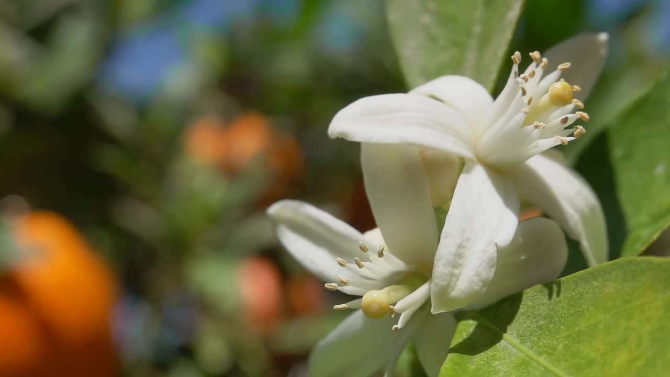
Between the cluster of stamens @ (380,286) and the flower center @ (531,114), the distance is one inch.
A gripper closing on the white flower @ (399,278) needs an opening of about one inch.
